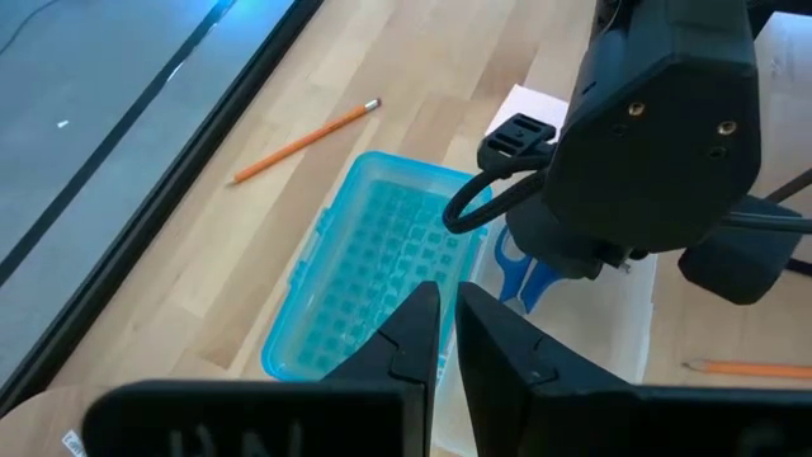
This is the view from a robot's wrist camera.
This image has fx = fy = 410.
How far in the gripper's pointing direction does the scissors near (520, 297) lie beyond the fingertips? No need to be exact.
About 7 inches.
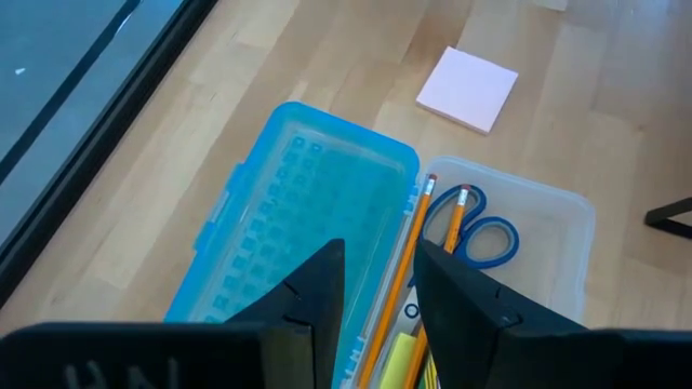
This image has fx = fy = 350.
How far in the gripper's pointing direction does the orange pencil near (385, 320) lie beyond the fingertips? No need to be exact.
About 5 inches.
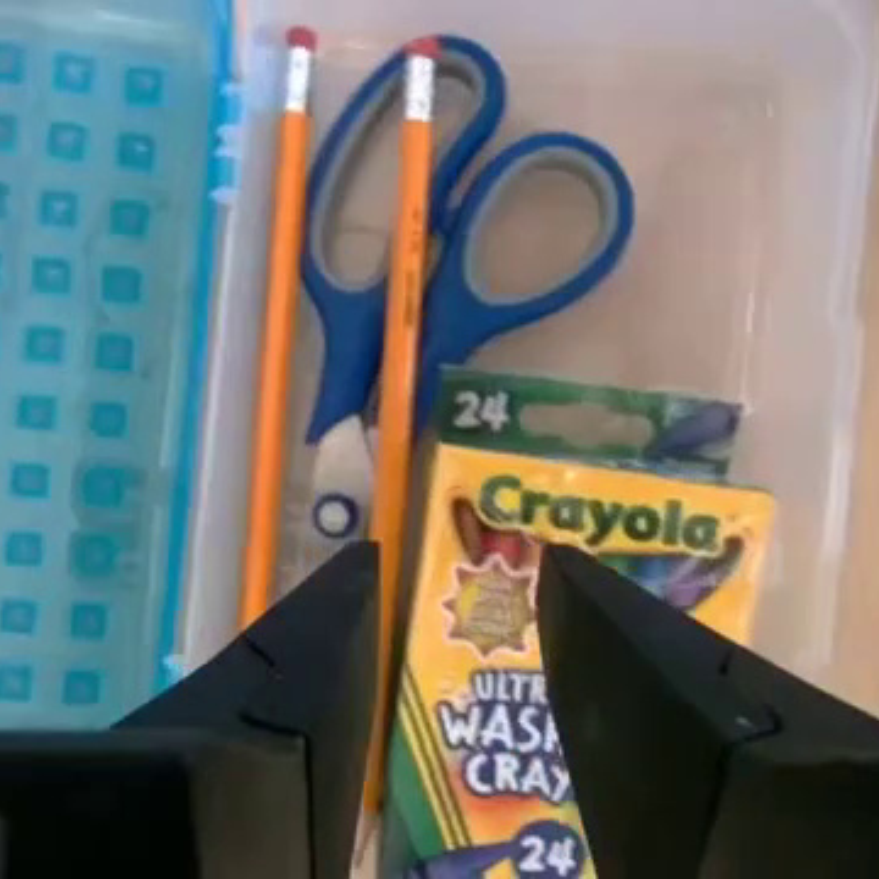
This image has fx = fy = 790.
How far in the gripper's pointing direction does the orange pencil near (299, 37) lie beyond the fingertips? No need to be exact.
About 4 inches.
